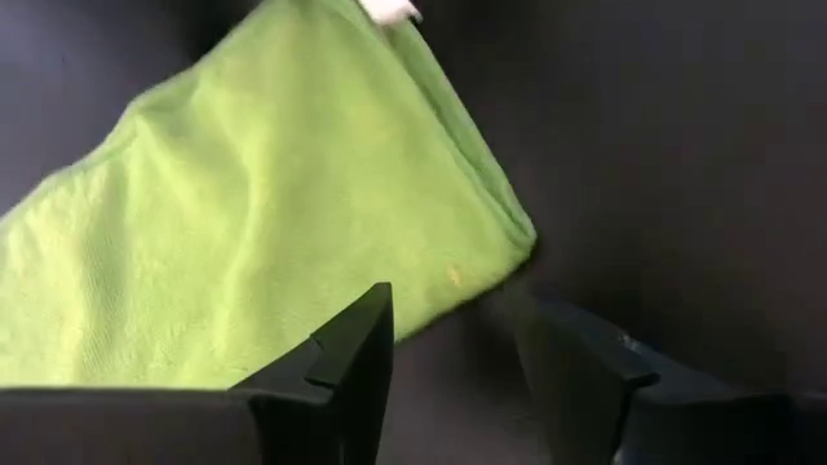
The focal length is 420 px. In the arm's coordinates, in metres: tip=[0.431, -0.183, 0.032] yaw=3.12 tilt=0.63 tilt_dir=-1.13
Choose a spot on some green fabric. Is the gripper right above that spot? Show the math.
Green fabric: at (291, 180)
Where the gripper would land: (480, 312)
Offset right in the picture ≈ -0.067 m
Offset up in the picture ≈ 0.051 m
Picture right, in the arm's axes = (cos(yaw), sin(yaw)) = (cos(3.12), sin(3.12)) = (-1.000, 0.022)
Picture up, in the arm's axes = (-sin(yaw), cos(yaw)) = (-0.022, -1.000)
Move = offset right · picture right + offset up · picture up = -0.067 · (-1.000, 0.022) + 0.051 · (-0.022, -1.000) = (0.066, -0.052) m
New position = tip + move = (0.431, -0.183) + (0.066, -0.052) = (0.497, -0.235) m
Length of the move = √(0.066² + (-0.052)²) = 0.084 m
Lined up (within 0.02 m)? 0.084 ≥ 0.02, so no
